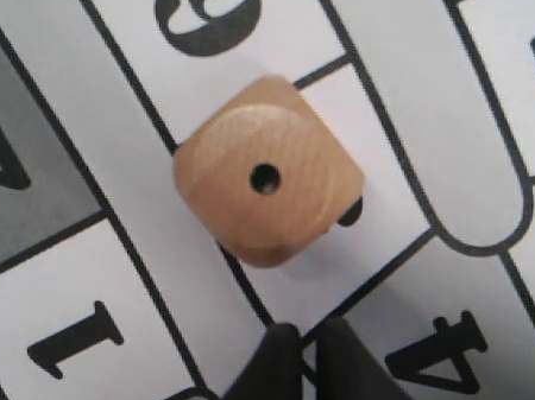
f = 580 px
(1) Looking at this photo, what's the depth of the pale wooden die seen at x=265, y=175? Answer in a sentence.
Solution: Relative to the camera, the pale wooden die seen at x=265, y=175 sits at a depth of 10.6 cm.
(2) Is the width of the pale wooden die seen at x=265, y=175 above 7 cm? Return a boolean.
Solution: False
